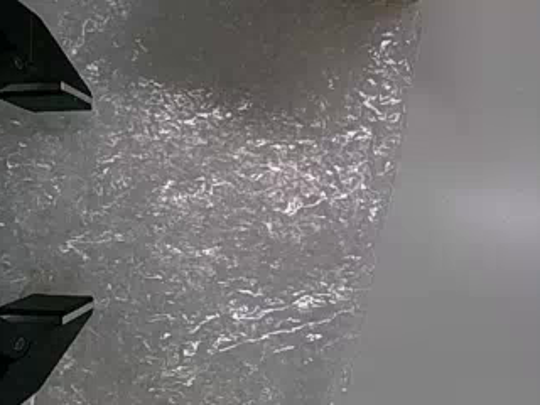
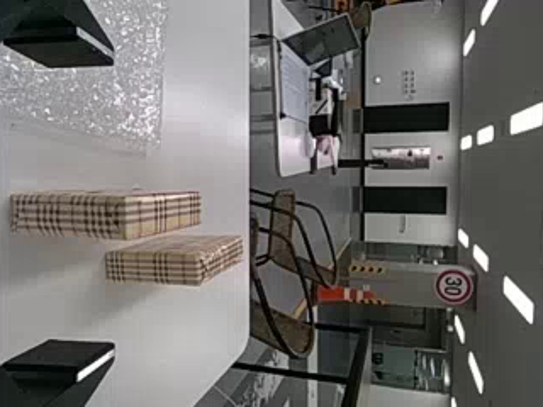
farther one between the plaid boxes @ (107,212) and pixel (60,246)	pixel (60,246)
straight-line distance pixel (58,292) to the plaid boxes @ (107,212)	123 mm
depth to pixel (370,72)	9349 mm
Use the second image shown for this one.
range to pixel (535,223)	4220 mm
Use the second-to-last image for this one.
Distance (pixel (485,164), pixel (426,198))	59 mm
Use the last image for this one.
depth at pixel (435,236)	9333 mm
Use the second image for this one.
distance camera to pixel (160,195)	289 mm
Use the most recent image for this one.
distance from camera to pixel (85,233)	265 mm
